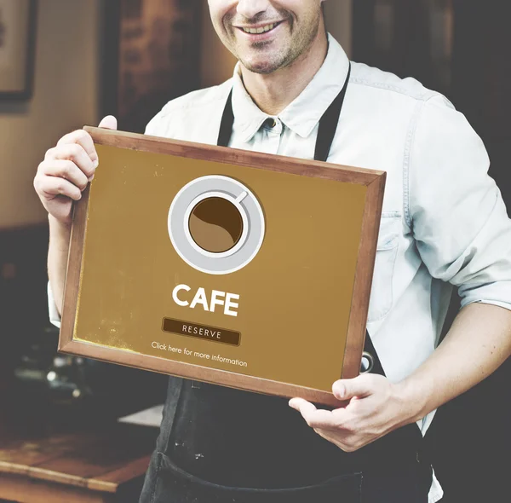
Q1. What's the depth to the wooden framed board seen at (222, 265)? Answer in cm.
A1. 162.8 centimeters.

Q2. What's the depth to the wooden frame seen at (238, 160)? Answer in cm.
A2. 160.7 centimeters.

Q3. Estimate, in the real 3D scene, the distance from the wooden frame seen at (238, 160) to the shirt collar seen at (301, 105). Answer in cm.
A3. 21.7 centimeters.

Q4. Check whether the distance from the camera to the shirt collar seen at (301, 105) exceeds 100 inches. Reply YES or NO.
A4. NO.

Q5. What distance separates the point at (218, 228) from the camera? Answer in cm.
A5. 162.3 centimeters.

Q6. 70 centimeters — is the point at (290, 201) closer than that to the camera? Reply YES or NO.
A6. NO.

